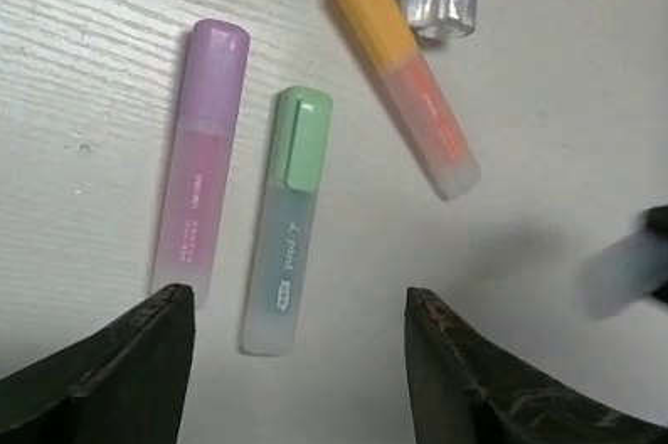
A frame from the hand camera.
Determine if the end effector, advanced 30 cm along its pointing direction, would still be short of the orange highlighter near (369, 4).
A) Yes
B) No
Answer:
B
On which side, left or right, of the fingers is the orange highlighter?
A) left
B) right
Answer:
B
